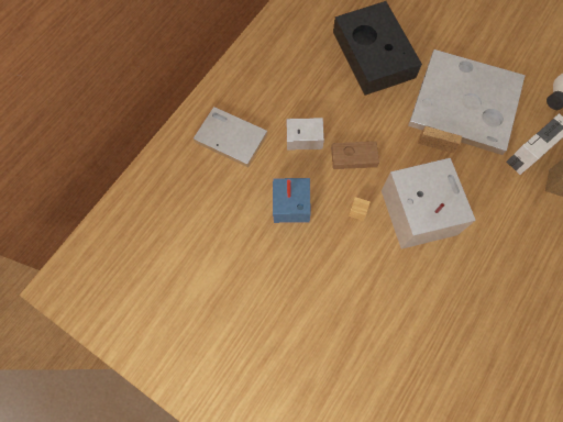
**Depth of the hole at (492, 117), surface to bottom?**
1.3cm

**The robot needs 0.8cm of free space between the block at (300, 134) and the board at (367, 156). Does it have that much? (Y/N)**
Y

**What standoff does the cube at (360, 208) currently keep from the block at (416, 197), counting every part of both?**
3.0cm

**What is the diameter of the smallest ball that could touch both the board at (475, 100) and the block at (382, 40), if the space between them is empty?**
1.3cm

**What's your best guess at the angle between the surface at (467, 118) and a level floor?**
0 degrees

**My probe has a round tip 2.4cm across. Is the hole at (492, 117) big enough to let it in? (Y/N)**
Y

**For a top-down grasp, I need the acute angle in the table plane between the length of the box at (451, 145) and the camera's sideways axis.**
19 degrees

